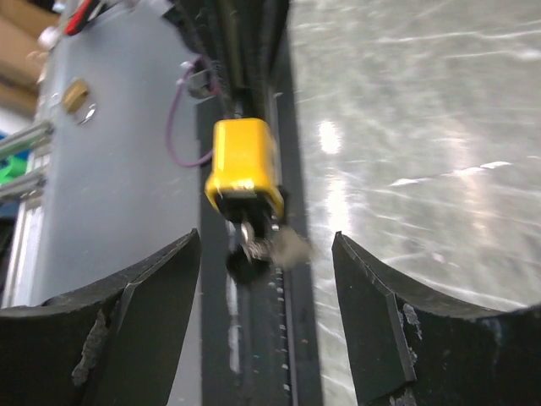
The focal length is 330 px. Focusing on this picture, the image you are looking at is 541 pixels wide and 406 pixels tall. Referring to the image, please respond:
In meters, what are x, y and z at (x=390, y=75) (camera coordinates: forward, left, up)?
(0.405, -0.140, 0.154)

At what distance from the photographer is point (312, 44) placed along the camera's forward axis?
1.542 feet

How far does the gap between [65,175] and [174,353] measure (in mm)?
651

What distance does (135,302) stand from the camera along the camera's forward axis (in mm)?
85

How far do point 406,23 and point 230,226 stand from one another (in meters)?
0.34

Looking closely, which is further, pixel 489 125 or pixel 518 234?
pixel 489 125

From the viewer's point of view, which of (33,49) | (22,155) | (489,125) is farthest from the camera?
(33,49)

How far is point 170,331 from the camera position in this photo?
0.11m

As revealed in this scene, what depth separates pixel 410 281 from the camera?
92 mm

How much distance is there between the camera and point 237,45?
0.467ft

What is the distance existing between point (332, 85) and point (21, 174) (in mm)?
696

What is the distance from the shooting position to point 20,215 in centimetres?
67.6

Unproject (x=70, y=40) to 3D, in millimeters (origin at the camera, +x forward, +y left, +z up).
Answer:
(774, 486, 379)

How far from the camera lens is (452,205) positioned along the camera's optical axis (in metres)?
0.34

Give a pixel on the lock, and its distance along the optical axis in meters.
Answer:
(245,165), 0.135 meters

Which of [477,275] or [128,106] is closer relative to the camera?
[477,275]

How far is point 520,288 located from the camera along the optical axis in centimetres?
29.6

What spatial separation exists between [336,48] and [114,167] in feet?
1.36

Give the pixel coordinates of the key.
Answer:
(258, 247)
